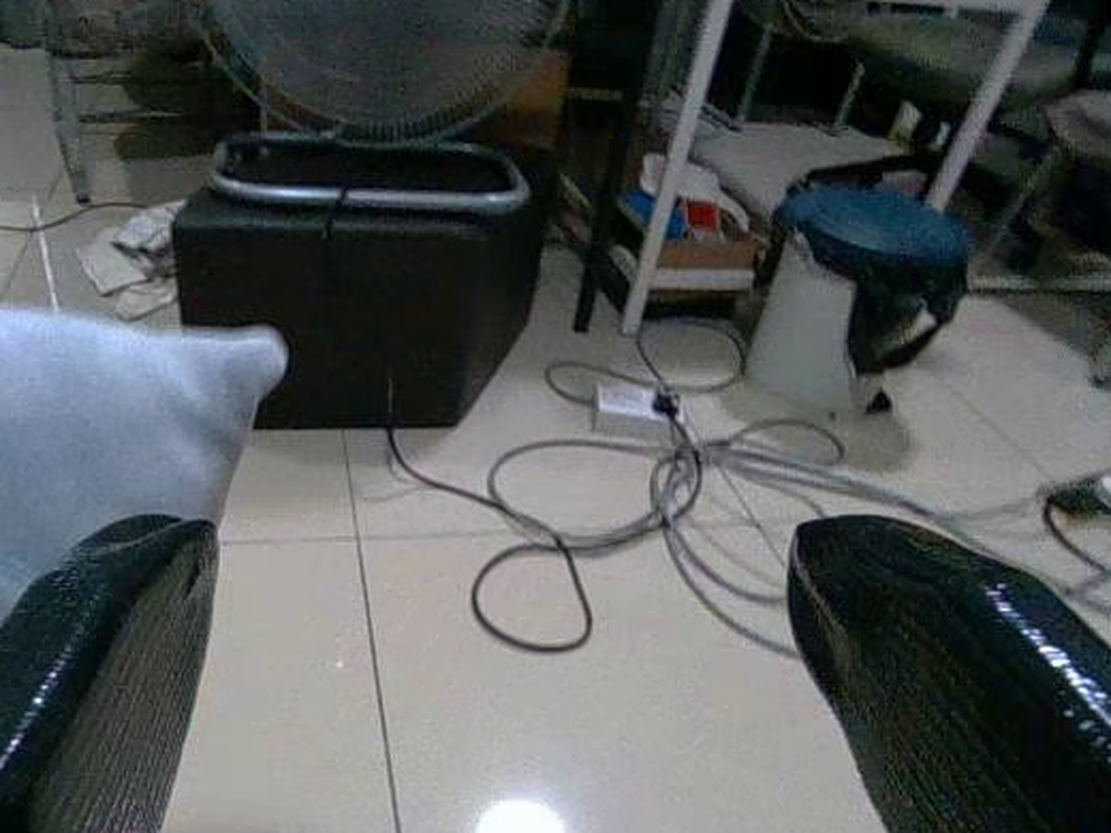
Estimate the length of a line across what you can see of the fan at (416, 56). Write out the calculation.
Physical span ≈ 37.3 cm
Edges: (221, 56), (535, 56)
Apparent span = 535 − 221 = 314 px
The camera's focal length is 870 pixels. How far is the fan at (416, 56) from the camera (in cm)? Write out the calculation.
Distance = focal length × physical span ÷ apparent span = 870 × 37.3 ÷ 314 = 103.3 cm
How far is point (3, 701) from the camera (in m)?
0.062
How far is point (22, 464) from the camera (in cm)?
23.8
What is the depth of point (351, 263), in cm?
104.3
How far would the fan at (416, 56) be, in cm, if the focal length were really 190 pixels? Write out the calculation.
Distance = focal length × physical span ÷ apparent span = 190 × 37.3 ÷ 314 = 22.6 cm
